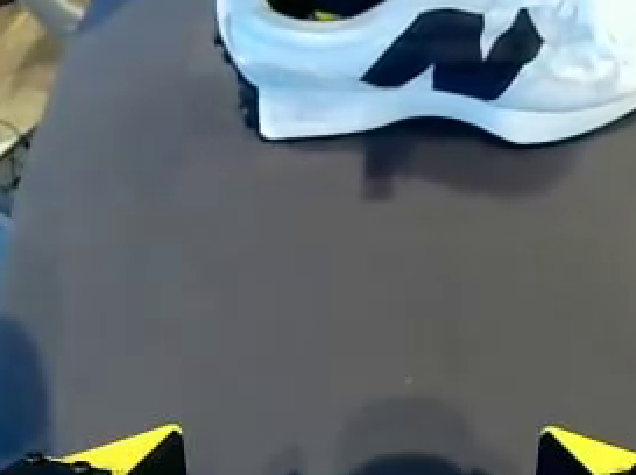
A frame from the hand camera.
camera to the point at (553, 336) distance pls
Its depth is about 23.0 cm.
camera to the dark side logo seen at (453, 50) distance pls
Its depth is about 23.3 cm.
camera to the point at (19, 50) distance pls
Its depth is about 174.8 cm.
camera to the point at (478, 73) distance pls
Its depth is about 24.2 cm.
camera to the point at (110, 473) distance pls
Its depth is about 8.2 cm.
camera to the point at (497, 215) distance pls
Its depth is about 26.2 cm.
